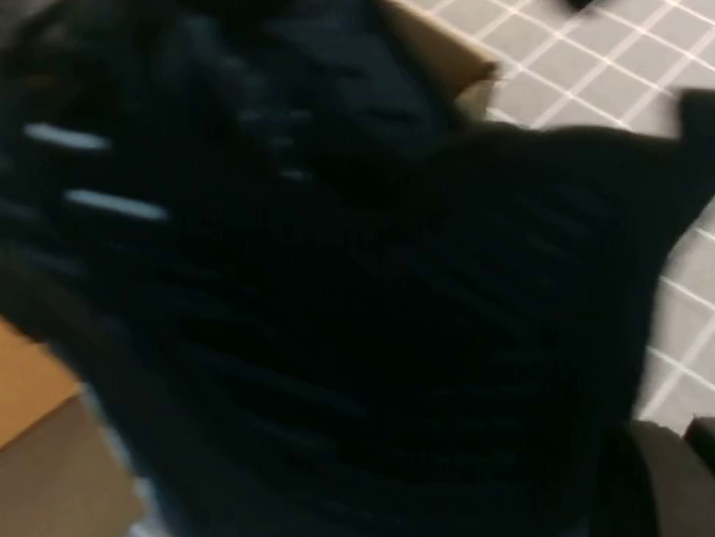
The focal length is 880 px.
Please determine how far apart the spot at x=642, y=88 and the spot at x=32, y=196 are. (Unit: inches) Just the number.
19.6
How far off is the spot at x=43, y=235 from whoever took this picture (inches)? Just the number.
7.1
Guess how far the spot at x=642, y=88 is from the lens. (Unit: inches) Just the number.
23.5
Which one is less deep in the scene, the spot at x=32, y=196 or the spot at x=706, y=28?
spot at x=32, y=196
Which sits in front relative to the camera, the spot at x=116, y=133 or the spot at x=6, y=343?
spot at x=116, y=133
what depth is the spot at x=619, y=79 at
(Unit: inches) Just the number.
23.5
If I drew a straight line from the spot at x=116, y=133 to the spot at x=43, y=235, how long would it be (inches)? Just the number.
1.0
